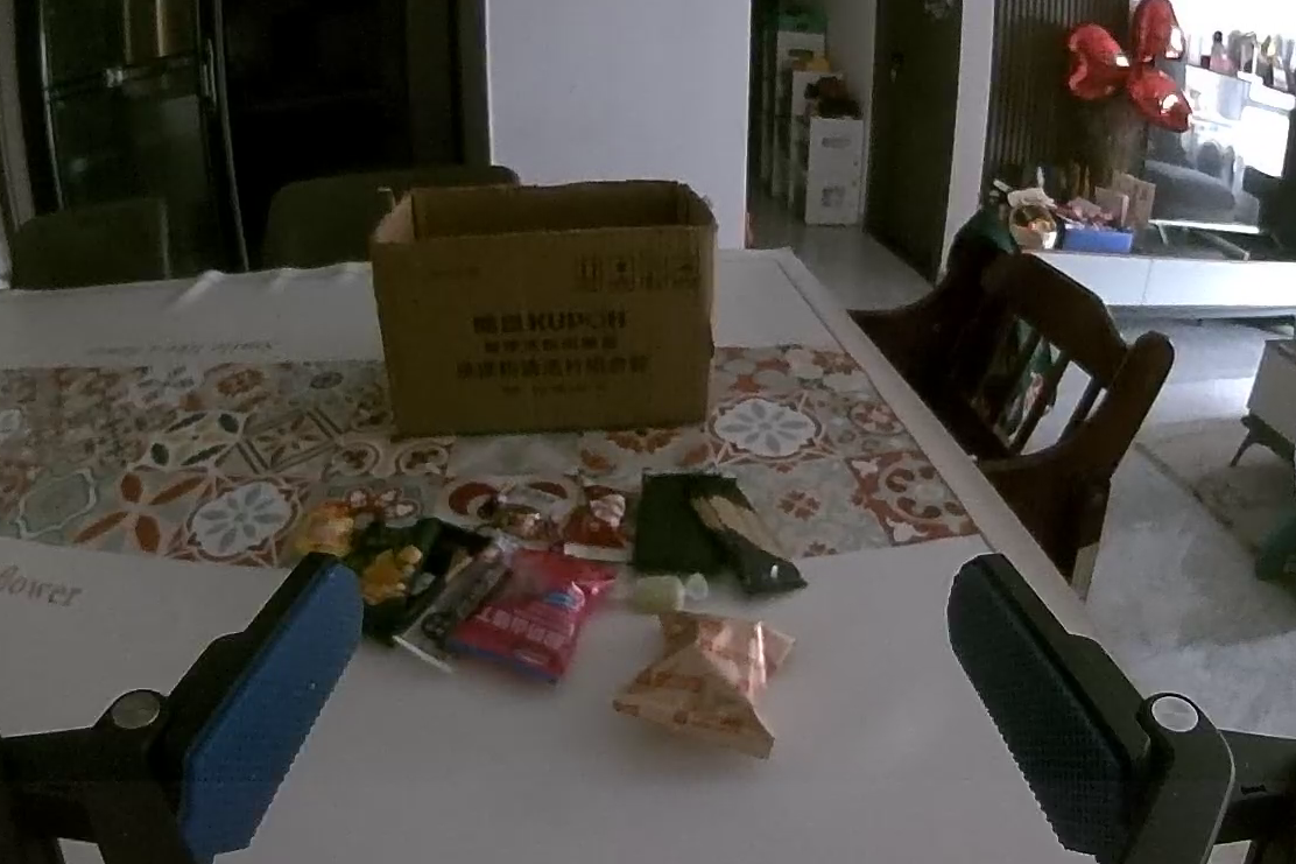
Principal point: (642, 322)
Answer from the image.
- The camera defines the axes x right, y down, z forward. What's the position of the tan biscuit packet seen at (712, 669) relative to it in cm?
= (2.3, 13.6, 27.8)
